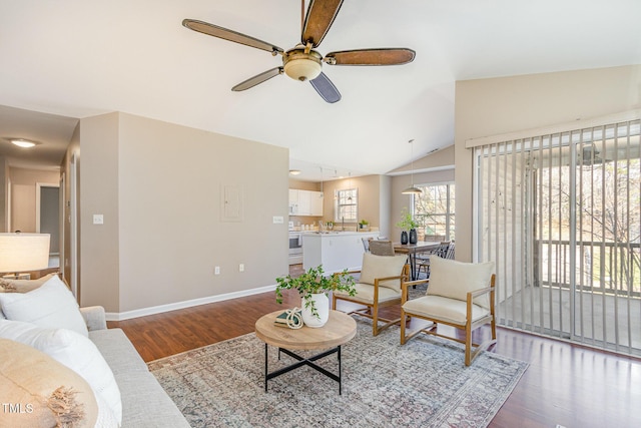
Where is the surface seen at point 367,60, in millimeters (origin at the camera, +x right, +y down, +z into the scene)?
(336, -1105, 2252)

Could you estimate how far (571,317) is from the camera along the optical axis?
321 centimetres

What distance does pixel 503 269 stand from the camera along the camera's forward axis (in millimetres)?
3830

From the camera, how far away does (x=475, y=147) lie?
3875 mm

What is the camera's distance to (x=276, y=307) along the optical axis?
14.3ft

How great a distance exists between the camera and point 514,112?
11.8 ft

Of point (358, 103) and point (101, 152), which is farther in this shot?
point (358, 103)

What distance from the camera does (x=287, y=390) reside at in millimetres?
2244

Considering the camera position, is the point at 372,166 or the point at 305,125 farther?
the point at 372,166

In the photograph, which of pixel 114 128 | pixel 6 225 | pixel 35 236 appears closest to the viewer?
pixel 35 236

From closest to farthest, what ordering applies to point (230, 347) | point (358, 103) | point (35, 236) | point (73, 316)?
point (73, 316)
point (35, 236)
point (230, 347)
point (358, 103)

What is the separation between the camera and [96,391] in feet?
3.44

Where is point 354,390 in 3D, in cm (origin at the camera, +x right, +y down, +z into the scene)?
(24, 126, 224)

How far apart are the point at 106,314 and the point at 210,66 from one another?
3.16 m

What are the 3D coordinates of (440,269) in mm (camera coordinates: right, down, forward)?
(1257, 578, 3279)

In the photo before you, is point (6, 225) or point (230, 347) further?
point (6, 225)

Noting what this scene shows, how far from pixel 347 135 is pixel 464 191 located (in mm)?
2398

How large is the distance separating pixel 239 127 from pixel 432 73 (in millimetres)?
2732

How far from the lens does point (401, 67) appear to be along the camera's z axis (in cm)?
379

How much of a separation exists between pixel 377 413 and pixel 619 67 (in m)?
3.79

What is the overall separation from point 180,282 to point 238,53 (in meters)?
3.01

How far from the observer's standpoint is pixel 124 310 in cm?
385

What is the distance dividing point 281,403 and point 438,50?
3588 millimetres
